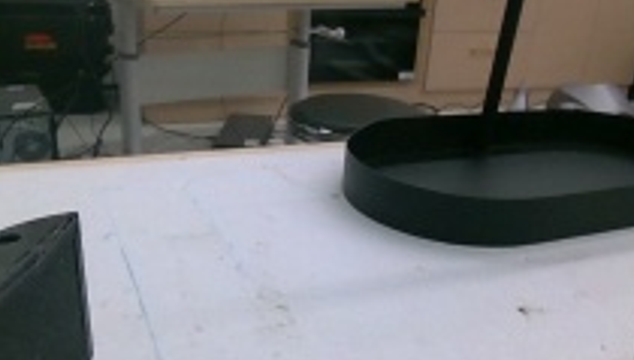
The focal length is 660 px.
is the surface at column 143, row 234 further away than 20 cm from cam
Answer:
yes
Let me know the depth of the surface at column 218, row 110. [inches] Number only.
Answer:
105.2
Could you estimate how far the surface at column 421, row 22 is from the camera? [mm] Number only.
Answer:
3004
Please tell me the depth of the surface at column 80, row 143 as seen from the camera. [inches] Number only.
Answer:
93.4
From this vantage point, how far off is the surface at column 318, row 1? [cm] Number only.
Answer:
162.6
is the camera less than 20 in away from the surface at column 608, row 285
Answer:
yes
